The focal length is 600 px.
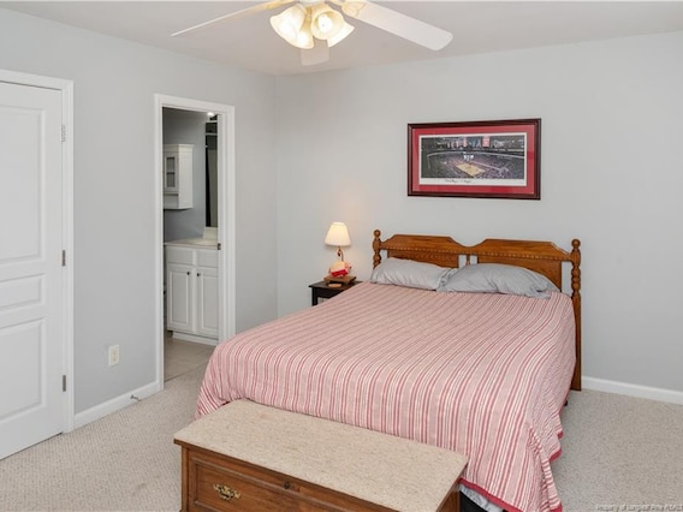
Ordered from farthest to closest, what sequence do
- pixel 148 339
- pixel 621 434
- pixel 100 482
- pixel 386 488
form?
1. pixel 148 339
2. pixel 621 434
3. pixel 100 482
4. pixel 386 488

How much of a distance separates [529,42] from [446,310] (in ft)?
6.12

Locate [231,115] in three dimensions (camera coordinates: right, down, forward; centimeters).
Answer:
(-86, -110, 467)

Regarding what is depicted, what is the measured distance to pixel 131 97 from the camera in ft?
12.5

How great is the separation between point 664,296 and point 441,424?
2.34 m

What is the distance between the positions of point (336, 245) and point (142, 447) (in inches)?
91.1

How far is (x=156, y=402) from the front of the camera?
12.9 feet

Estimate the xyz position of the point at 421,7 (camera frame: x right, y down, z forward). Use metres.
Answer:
(0.41, -1.27, 3.06)

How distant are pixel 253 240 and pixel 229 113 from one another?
106 cm

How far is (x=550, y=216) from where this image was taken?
416 cm

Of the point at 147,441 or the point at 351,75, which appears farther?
the point at 351,75

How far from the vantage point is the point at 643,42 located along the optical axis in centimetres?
377

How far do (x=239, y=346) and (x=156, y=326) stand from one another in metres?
1.49

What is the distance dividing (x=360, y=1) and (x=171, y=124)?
4.37 metres

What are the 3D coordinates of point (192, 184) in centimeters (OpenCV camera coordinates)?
(-153, -74, 615)

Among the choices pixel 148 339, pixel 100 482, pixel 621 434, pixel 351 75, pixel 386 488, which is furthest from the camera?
pixel 351 75

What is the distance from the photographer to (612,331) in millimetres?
4035

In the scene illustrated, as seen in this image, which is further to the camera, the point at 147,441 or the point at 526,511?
the point at 147,441

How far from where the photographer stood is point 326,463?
2.14 m

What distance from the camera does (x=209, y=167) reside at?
6.14 metres

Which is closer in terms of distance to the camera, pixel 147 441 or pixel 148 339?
pixel 147 441

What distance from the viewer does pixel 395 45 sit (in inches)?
157

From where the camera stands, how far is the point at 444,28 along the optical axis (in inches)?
138
